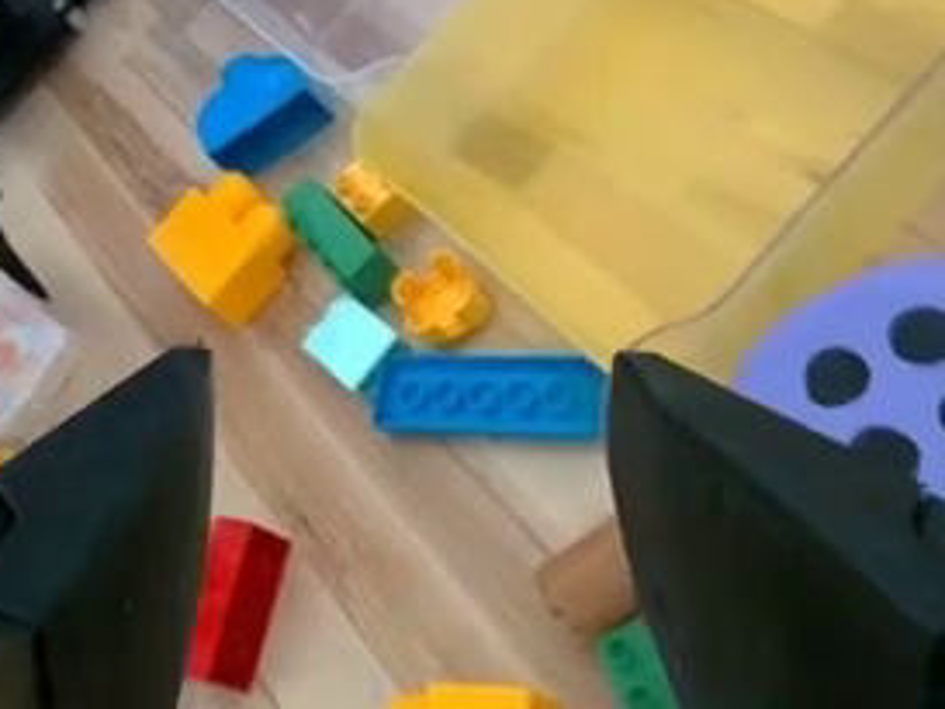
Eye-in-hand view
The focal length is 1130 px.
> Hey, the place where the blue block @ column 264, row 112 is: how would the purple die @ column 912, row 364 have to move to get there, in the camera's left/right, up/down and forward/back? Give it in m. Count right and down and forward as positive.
-0.190, -0.091, 0.267
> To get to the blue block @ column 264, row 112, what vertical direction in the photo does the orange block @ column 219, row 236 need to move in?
up
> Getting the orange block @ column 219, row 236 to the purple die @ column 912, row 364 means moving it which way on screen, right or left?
right
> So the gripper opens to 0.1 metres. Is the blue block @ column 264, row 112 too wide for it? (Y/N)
N.
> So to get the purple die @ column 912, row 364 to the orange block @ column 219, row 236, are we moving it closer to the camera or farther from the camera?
farther
